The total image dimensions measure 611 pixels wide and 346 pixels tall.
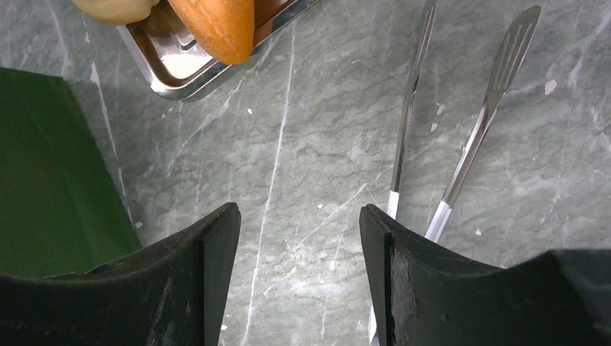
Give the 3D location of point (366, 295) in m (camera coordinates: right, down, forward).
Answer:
(0.051, 0.114, 0.286)

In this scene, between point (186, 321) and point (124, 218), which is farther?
point (124, 218)

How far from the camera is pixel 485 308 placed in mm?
49

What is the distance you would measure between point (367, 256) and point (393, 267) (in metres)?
0.041

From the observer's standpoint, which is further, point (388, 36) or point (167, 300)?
point (388, 36)

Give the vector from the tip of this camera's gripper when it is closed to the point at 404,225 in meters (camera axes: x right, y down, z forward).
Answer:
(0.086, 0.028, 0.120)

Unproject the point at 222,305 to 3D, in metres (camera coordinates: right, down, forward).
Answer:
(-0.036, 0.054, 0.126)

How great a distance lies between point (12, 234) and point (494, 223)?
39.5cm

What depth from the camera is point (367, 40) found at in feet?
0.842

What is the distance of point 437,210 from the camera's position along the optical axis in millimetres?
259

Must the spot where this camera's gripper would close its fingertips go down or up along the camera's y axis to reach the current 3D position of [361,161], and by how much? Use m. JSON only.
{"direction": "up", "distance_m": 0.028}

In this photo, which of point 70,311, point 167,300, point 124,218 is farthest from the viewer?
point 124,218

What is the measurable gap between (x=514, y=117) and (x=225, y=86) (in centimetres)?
24.5

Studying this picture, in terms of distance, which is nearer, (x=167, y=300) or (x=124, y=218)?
(x=167, y=300)

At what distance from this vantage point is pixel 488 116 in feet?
0.797

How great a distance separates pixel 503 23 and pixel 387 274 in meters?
0.231

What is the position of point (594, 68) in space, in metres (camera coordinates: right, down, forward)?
(0.204, -0.074, 0.223)

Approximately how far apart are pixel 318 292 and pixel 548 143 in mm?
229

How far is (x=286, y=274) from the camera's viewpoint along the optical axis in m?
0.302

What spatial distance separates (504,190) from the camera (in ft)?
0.811

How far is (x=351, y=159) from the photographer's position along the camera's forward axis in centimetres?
27.3

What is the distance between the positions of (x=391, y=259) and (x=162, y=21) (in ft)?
1.020

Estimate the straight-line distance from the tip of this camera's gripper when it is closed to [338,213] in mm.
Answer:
137

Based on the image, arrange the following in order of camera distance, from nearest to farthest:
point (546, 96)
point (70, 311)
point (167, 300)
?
point (70, 311), point (167, 300), point (546, 96)

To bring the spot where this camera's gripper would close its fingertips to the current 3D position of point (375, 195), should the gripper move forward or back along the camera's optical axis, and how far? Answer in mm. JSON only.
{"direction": "forward", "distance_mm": 123}

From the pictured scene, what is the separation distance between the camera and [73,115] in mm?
327

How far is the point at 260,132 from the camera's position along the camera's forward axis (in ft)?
0.949
